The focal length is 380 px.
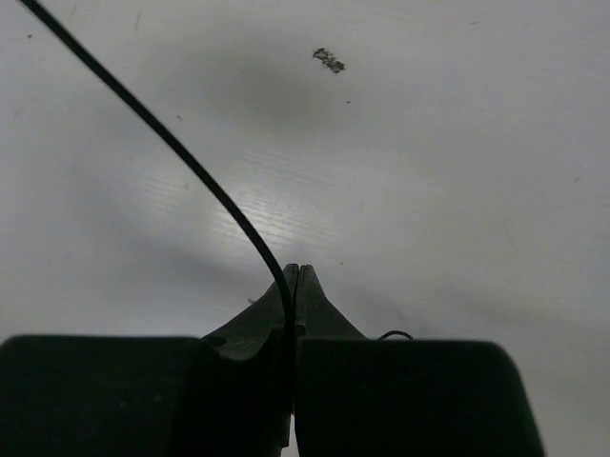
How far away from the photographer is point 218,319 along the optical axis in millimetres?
285

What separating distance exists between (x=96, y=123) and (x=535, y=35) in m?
0.36

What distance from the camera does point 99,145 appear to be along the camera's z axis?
1.032 feet

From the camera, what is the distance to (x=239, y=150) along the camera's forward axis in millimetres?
299

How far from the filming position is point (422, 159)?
28.1 cm

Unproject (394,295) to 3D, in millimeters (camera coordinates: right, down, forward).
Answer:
(58, 51, 271)

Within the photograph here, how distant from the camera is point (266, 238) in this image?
0.944ft

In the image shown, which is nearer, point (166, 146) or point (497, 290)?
point (497, 290)

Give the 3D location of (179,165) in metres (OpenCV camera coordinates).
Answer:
(-0.109, -0.049, 0.304)

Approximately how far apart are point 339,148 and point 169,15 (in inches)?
7.61

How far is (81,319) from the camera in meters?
0.30

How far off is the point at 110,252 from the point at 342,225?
18.9 cm

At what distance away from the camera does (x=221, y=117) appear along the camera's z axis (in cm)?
30.4

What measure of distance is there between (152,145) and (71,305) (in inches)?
5.76

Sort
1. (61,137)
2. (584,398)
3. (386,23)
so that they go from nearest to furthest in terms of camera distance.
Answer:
(584,398) < (386,23) < (61,137)

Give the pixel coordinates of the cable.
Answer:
(182, 153)

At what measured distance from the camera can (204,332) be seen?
28.5 centimetres
